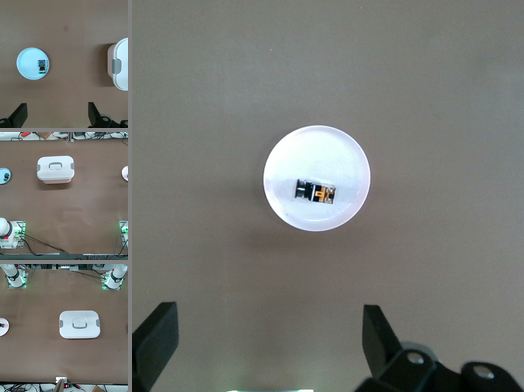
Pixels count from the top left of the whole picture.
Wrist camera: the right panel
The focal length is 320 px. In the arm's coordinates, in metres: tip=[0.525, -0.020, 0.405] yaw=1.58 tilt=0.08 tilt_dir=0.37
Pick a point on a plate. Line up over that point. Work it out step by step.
Plate: at (316, 149)
Spot straight below the gripper: (279, 188)
Offset right in the image ≈ 0.068 m
Offset up in the image ≈ 0.067 m
Image right, in the arm's axes = (cos(yaw), sin(yaw)) = (cos(1.58), sin(1.58)) = (-0.009, 1.000)
Image up, in the arm's axes = (-sin(yaw), cos(yaw)) = (-1.000, -0.009)
Move = offset right × image right + offset up × image up = 0.068 × (-0.009, 1.000) + 0.067 × (-1.000, -0.009) = (-0.068, 0.067) m
Goal = tip + move = (0.525, -0.020) + (-0.068, 0.067) = (0.457, 0.047) m
Distance to move = √((-0.068)² + 0.067²) = 0.095 m
Lined up to begin with (within 0.02 m)? 0.095 ≥ 0.02, so no
